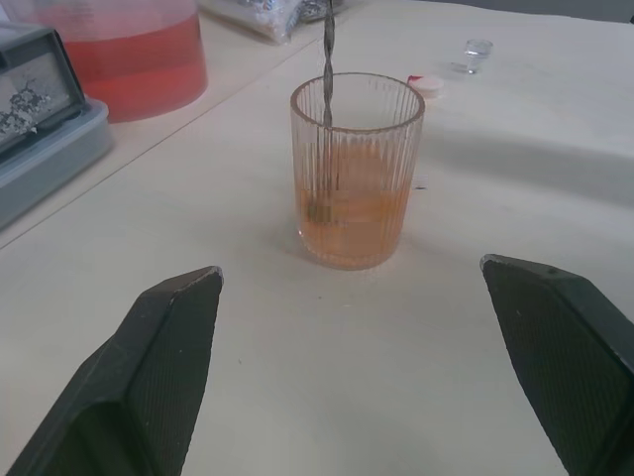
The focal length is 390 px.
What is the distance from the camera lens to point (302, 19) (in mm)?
567

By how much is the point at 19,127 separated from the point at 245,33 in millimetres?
358

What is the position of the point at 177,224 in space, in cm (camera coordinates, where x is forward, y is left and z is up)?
(26.7, 9.6, 0.9)

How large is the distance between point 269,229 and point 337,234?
0.055 meters

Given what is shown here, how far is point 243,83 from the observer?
435 mm

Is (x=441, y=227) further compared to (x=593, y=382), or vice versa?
(x=441, y=227)

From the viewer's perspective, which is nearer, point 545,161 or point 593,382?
point 593,382

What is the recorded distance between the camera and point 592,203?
268 millimetres

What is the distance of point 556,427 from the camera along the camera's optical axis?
0.072 m

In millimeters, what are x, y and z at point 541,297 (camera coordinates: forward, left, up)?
(76, -44, -12)

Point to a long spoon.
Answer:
[325,68]

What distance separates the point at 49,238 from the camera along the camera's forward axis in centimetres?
26.1

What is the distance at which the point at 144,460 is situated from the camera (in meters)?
0.061

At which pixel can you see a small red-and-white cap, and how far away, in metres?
(427, 83), 0.403 metres

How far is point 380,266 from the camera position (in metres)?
0.234

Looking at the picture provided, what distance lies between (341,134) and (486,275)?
4.17 inches

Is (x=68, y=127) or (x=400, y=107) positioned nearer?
(x=400, y=107)

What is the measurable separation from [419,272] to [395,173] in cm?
6.1

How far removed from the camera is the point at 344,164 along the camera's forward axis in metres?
0.194
